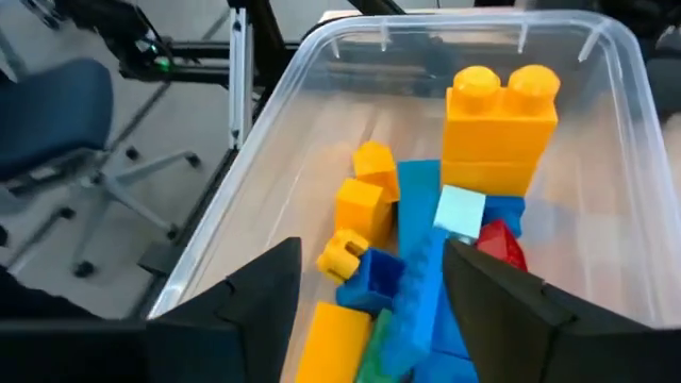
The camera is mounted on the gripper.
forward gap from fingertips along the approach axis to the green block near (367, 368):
60 mm.
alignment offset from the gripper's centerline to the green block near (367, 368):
5 mm to the right; 114 mm down.
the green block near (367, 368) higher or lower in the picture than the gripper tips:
Lower.
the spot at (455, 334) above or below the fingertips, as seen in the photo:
Below.
